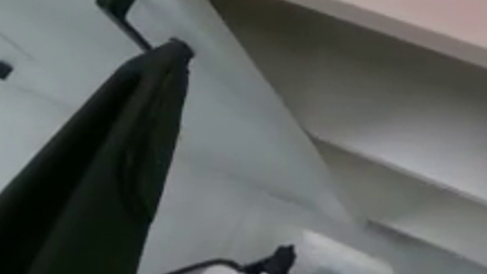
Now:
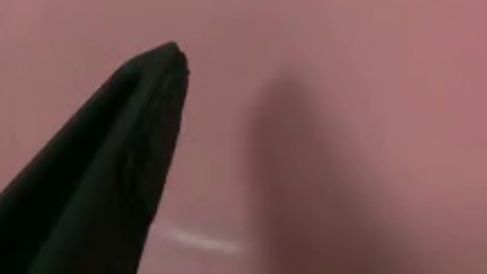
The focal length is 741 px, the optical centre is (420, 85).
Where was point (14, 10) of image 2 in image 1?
out of view
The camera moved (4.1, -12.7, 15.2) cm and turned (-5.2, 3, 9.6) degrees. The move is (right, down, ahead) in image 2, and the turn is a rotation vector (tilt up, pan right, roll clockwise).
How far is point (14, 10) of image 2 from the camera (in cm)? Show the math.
Same point in image 1: out of view, so can't triangulate
Depth by eye ≈ 16.2 cm
